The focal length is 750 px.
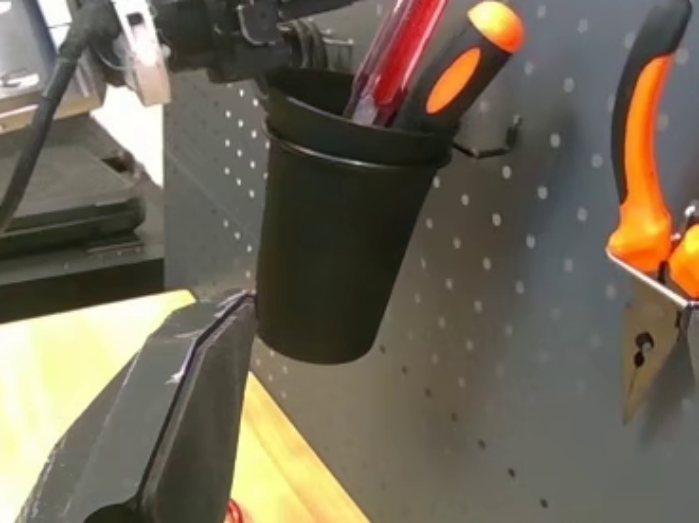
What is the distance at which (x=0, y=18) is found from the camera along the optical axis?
0.280 metres

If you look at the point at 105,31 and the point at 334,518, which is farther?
the point at 334,518

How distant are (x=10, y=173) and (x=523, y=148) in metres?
0.945

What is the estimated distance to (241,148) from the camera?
1.989 feet

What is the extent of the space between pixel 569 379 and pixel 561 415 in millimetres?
20

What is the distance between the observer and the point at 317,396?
566 mm

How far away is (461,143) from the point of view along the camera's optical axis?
0.369m

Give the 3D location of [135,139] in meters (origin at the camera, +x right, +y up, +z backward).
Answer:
(-0.348, 0.200, -1.268)

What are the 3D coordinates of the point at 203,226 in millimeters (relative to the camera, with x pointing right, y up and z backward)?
(-132, 32, -704)

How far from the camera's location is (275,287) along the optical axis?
1.121ft

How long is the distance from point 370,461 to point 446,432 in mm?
100

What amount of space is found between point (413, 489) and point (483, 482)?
0.077m

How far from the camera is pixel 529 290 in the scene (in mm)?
351

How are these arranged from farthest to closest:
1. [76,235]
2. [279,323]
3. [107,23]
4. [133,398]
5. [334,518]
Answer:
1. [76,235]
2. [334,518]
3. [279,323]
4. [107,23]
5. [133,398]

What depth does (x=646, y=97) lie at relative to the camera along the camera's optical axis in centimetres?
22.9

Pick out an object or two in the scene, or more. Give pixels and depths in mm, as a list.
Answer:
- black cup (332, 234): 317 mm

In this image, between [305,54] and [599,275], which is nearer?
[599,275]

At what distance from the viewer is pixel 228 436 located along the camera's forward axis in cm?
11.0
